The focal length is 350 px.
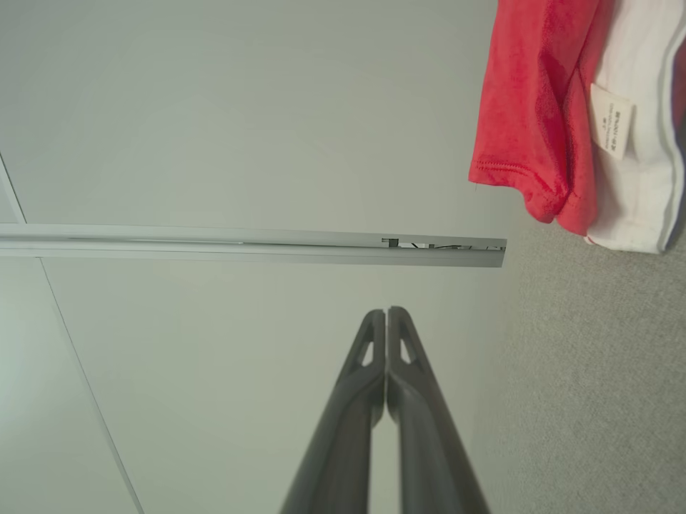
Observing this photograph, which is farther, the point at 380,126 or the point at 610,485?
the point at 380,126

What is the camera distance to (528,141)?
215mm

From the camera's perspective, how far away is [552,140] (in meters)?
0.175

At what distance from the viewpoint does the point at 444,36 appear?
0.592 meters

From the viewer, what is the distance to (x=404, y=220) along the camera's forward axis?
2.304 ft

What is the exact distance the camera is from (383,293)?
2.496 ft

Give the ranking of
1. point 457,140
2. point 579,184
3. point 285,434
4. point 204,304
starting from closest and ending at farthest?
point 579,184
point 457,140
point 204,304
point 285,434

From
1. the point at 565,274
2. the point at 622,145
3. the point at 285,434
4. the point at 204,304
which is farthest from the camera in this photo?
the point at 285,434

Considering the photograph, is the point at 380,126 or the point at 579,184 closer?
the point at 579,184

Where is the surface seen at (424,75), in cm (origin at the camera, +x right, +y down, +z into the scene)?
(14.0, -31.0, 61.5)

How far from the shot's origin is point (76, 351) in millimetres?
913

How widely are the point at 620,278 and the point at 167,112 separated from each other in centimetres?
74.7

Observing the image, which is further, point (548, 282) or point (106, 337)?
point (106, 337)

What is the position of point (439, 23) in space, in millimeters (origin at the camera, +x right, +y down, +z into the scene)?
(157, -380, 588)

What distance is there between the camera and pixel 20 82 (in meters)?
0.700

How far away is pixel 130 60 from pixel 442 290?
2.346 feet

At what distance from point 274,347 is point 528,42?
0.775 m

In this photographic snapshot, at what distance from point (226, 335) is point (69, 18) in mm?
645

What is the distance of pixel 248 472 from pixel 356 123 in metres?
0.969

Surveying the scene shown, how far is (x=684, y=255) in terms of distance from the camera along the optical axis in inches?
5.70

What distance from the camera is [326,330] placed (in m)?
0.810

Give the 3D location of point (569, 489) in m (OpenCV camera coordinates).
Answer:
(0.153, 0.158, 0.211)

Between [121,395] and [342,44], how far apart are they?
0.978 m
